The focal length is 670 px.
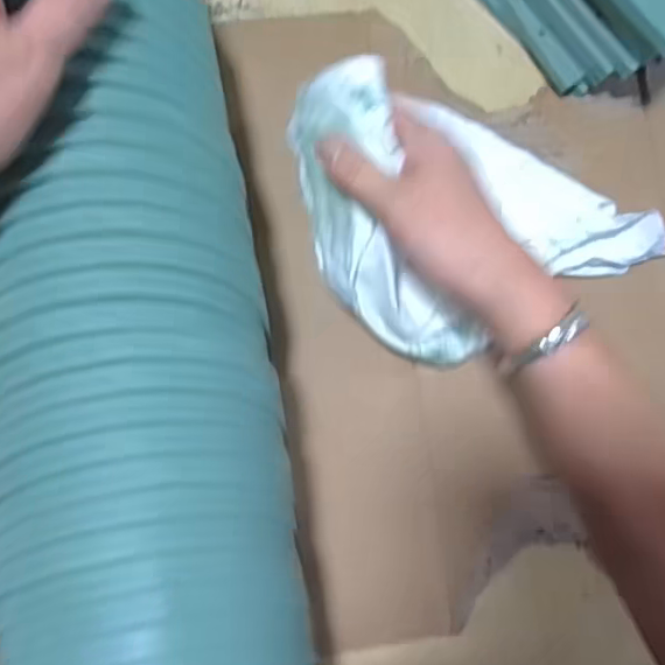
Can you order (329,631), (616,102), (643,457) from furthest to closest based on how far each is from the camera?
1. (616,102)
2. (329,631)
3. (643,457)

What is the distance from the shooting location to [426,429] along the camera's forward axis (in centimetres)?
45.5

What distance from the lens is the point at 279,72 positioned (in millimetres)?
471

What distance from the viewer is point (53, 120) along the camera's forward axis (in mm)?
290

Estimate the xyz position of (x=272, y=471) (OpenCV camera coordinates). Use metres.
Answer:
(-0.028, 0.066, 0.321)

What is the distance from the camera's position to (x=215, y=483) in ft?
0.99

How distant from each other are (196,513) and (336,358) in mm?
182

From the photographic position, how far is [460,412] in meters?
0.46

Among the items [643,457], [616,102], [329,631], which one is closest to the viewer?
[643,457]

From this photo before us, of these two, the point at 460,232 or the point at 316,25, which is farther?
the point at 316,25

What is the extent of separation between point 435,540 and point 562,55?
1.133 feet

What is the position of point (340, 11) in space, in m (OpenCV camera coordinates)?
(0.007, -0.230, 0.478)

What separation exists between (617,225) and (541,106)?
11.1 centimetres

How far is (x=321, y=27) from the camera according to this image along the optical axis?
0.48 m

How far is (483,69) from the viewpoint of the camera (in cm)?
48.9

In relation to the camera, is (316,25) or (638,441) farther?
(316,25)

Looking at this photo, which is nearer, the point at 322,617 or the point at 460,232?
the point at 460,232

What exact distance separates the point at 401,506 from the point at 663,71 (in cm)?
37.5

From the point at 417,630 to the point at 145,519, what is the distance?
240 mm

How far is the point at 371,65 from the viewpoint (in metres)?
0.35

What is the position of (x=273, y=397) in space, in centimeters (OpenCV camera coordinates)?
(-2.8, 3.1, 32.9)

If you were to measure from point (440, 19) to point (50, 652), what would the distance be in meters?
0.46

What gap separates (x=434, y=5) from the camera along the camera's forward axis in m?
0.49
